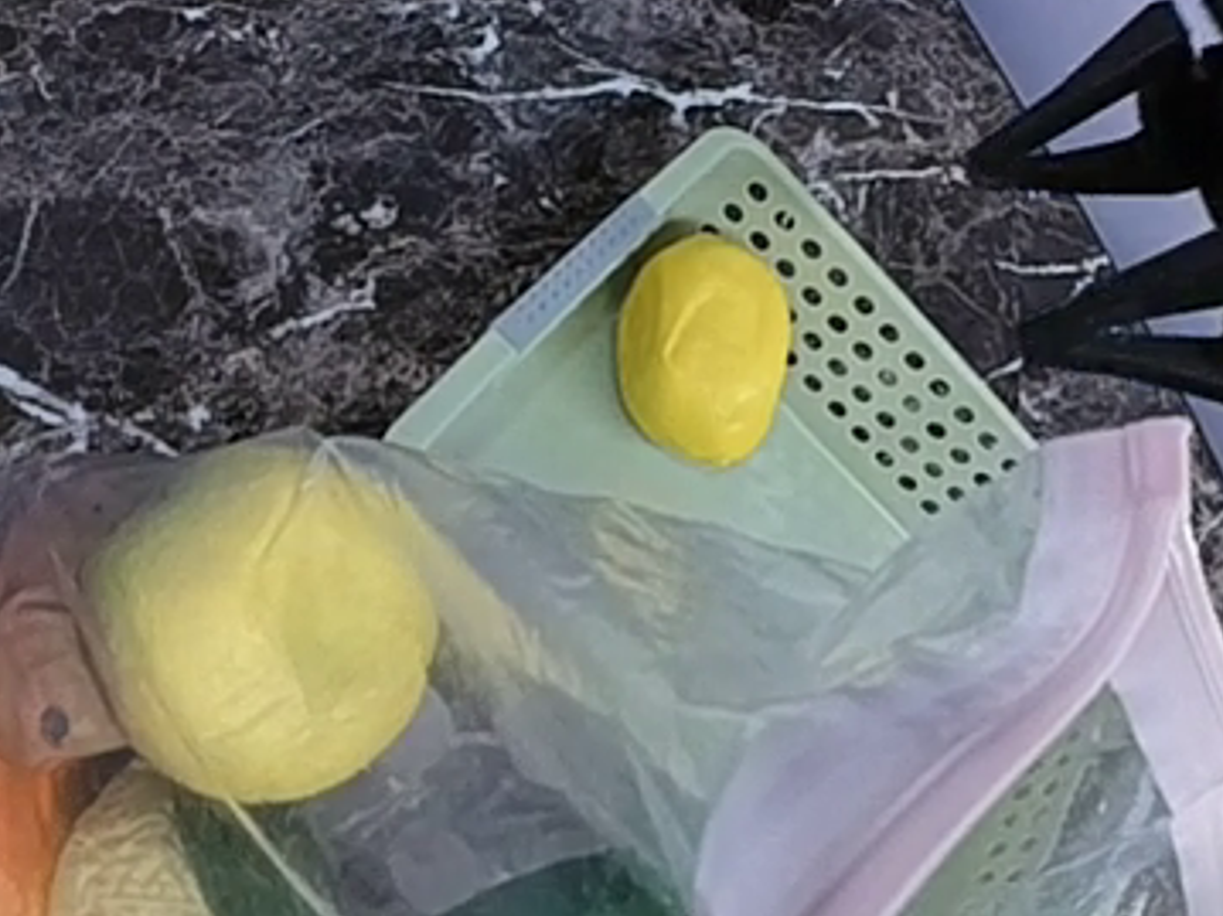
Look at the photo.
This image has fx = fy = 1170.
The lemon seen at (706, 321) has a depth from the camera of 0.412 m.
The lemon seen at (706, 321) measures 0.061 m across.
